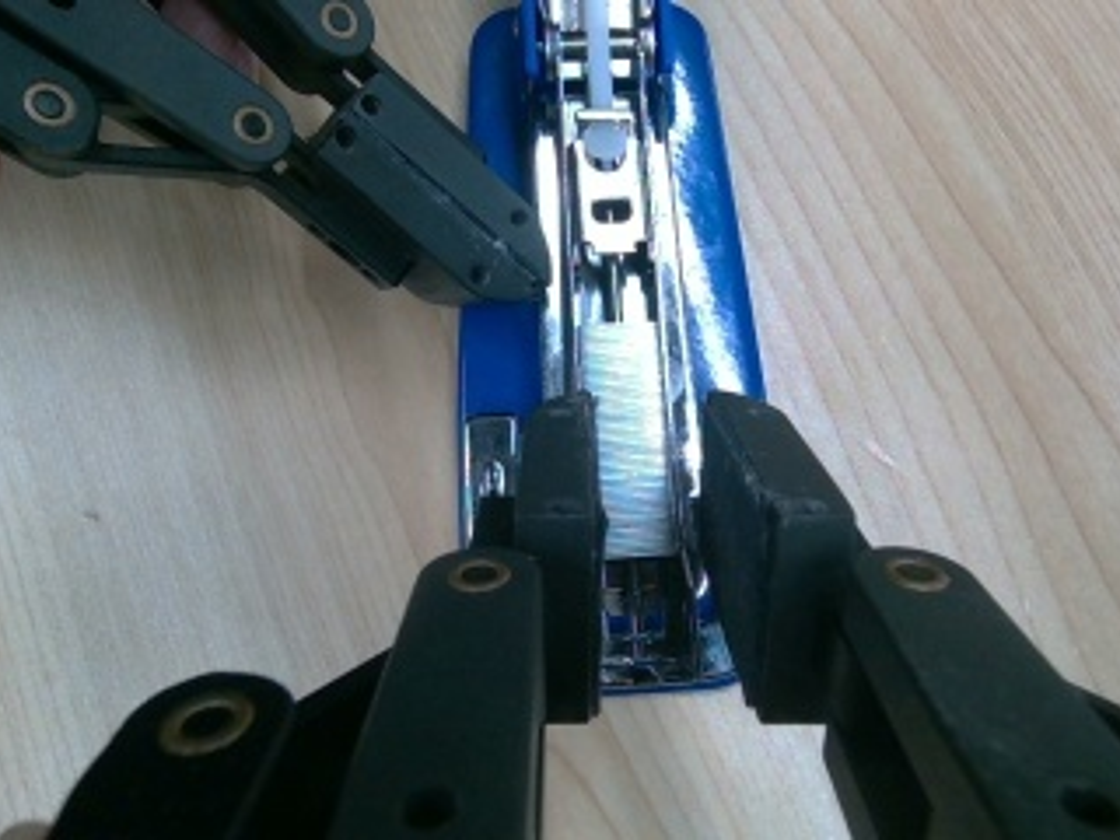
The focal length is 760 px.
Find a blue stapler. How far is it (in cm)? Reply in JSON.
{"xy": [593, 110], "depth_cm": 12.7}
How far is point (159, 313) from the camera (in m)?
0.150
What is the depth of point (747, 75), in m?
0.163
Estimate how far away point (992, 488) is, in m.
0.150
